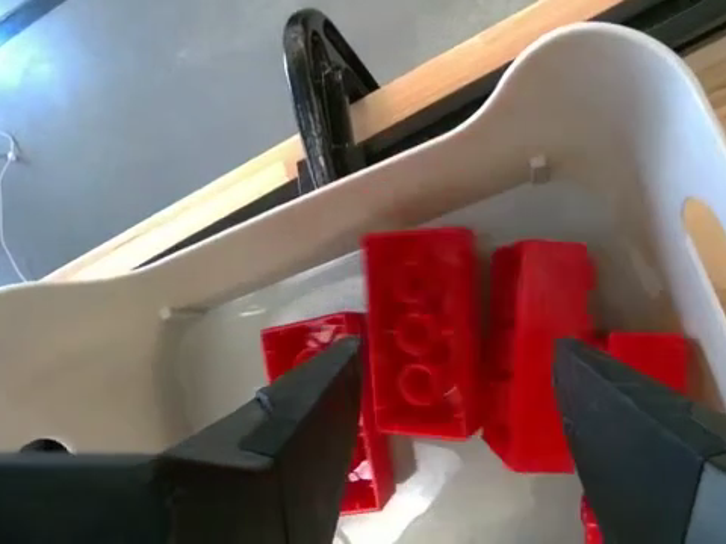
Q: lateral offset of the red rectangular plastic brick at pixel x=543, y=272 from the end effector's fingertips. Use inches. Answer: It's 1.0 inches to the right.
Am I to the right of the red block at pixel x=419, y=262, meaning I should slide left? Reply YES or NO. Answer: YES
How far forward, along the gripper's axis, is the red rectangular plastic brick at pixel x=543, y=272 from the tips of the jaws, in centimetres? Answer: Something like 3.9 centimetres.
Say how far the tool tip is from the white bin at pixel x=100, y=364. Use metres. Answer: Distance is 0.137 metres.
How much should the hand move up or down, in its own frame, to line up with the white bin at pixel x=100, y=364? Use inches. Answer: Move 1.2 inches down.
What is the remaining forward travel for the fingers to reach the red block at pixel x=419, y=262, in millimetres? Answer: About 54 millimetres, forward only.
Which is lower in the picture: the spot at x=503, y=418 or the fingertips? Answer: In the picture, the spot at x=503, y=418 appears lower than the fingertips.
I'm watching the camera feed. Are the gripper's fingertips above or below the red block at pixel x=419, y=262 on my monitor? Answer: In the 2D image, the gripper's fingertips are below the red block at pixel x=419, y=262.
